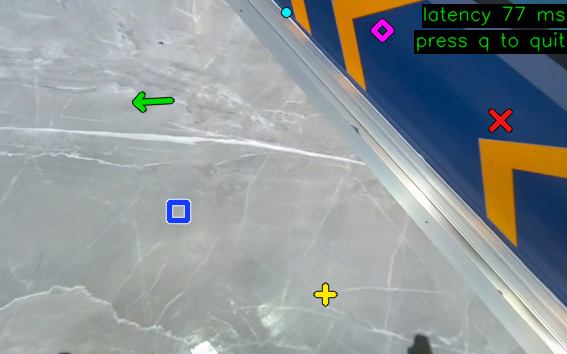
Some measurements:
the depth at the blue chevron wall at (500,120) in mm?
approximately 240 millimetres
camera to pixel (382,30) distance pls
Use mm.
approximately 278 millimetres
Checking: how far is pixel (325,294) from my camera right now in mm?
approximately 180 millimetres
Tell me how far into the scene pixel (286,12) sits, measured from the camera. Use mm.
approximately 365 millimetres
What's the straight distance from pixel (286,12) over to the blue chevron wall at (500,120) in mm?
approximately 228 millimetres
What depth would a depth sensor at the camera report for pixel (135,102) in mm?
approximately 216 millimetres
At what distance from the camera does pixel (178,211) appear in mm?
approximately 185 millimetres
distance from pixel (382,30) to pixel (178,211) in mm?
approximately 208 millimetres
